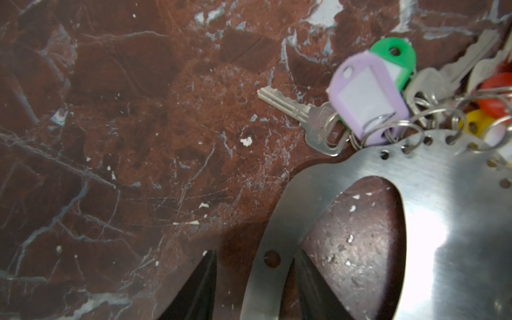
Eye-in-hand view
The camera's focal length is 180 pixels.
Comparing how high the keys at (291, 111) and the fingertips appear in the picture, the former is higher.
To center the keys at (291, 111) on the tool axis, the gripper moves 0.021 metres to the right and 0.066 metres up.
